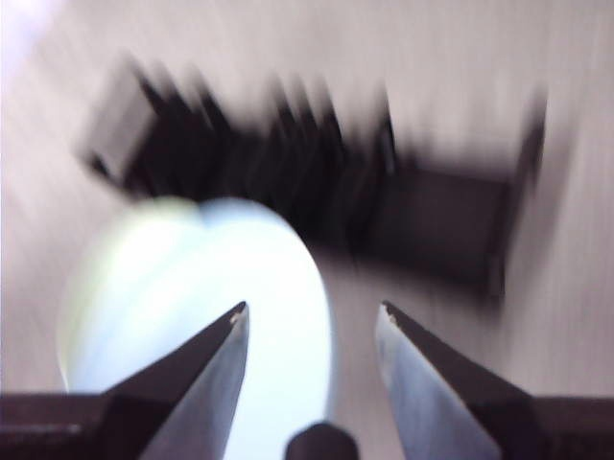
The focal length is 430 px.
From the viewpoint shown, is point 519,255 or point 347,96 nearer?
point 519,255

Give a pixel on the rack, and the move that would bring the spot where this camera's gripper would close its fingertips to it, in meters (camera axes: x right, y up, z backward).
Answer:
(317, 182), offset (0.001, 0.070, -0.252)

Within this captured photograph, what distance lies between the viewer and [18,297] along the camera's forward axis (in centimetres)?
51.6

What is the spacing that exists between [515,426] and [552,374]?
0.274 metres

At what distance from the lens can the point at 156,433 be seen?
6.9 cm

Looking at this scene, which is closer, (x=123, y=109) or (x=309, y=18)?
(x=123, y=109)

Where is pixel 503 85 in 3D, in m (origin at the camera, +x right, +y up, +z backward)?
(0.169, 0.129, -0.391)

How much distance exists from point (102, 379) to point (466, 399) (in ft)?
0.912

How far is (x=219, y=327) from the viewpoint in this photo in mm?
108

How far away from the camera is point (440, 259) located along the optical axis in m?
0.342

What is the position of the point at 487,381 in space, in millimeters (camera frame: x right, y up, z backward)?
(34, -30, -85)

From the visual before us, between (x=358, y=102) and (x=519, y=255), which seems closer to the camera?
(x=519, y=255)

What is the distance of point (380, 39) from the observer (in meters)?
0.464

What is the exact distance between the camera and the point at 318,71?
0.483 meters

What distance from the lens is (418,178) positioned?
378mm

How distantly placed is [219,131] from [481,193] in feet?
0.879

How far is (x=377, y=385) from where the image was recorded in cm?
33.0

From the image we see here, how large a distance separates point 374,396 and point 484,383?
262mm
